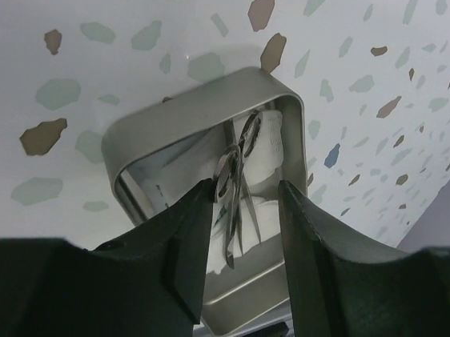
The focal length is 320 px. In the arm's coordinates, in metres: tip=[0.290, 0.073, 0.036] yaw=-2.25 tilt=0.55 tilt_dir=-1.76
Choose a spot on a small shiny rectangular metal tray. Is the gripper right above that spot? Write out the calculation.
Small shiny rectangular metal tray: pixel (243, 293)
Going straight down, the gripper lands at: (235, 175)
Error right in the image ≈ 0.014 m
Error up in the image ≈ -0.157 m
Image right, in the arm's axes = (cos(yaw), sin(yaw)) = (cos(-2.25), sin(-2.25)) = (-0.628, -0.778)
Image up, in the arm's axes = (-sin(yaw), cos(yaw)) = (0.778, -0.628)
Move = error right × image right + error up × image up = 0.014 × (-0.628, -0.778) + (-0.157) × (0.778, -0.628) = (-0.131, 0.088) m
New position = tip + move = (0.290, 0.073) + (-0.131, 0.088) = (0.159, 0.161) m
Distance to move = √((-0.131)² + 0.088²) = 0.158 m
Lined up (within 0.02 m)? 0.158 ≥ 0.02, so no
